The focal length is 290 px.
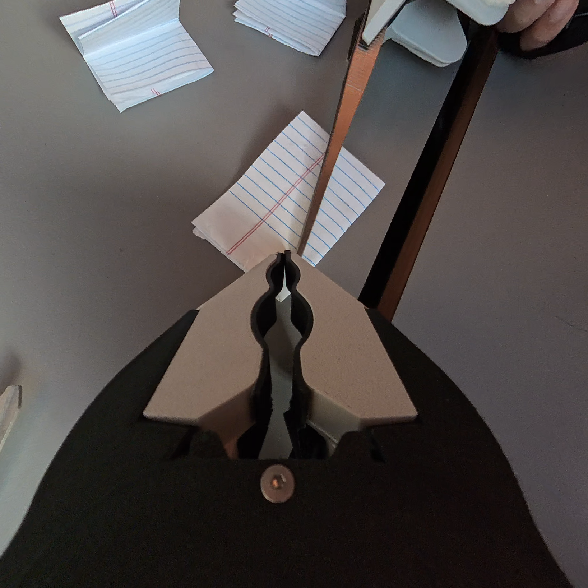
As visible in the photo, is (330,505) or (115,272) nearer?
(330,505)

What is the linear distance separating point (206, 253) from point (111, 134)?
0.298 ft

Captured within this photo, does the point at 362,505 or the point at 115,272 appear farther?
the point at 115,272

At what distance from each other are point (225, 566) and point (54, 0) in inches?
11.64

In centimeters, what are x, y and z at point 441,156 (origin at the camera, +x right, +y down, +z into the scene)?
(9.2, -8.6, 17.9)

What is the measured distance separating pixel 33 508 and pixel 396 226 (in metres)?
0.174

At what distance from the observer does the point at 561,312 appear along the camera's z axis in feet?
0.540

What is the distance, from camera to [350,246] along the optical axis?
16.0 cm

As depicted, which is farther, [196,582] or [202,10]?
[202,10]

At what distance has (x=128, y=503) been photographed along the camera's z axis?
0.049 meters

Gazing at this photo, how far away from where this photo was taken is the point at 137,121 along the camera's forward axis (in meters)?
0.161

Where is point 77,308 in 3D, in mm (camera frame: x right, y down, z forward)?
(-105, 6, 138)

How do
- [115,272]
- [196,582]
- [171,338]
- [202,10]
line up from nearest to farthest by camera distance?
[196,582]
[171,338]
[115,272]
[202,10]

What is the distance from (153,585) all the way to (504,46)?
1.043 ft

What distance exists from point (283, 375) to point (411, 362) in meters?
0.076

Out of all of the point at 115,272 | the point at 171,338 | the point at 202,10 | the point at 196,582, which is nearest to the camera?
the point at 196,582

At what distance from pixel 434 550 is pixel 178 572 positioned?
0.037m

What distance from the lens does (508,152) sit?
7.23 inches

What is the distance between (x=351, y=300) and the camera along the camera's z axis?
100 mm

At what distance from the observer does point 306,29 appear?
0.187 meters

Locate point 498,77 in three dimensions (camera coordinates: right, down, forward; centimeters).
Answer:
(14.0, -15.0, 19.6)

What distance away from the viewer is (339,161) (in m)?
0.170

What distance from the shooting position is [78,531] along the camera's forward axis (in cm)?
4.6
